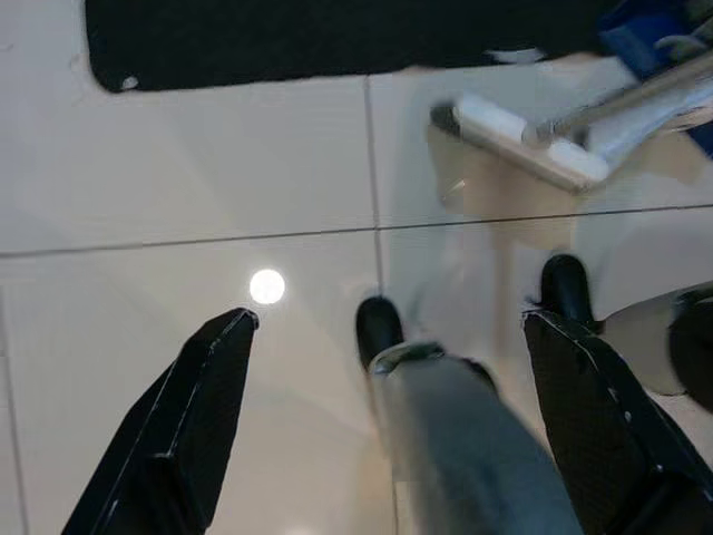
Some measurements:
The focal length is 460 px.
[request] Depth estimate for the spot at pixel (175, 497), please.
[reply] About 0.07 m
[request] Depth estimate for the spot at pixel (91, 494), please.
[reply] About 0.06 m
[request] Depth estimate for the spot at pixel (562, 438), please.
[reply] About 0.09 m
[request] Depth estimate for the spot at pixel (682, 341), please.
[reply] About 0.34 m
[request] Depth estimate for the spot at pixel (226, 337), please.
[reply] About 0.09 m
[request] Depth estimate for the spot at pixel (157, 443), please.
[reply] About 0.07 m
[request] Camera-to-spot at pixel (263, 249) range?
[reply] About 0.65 m
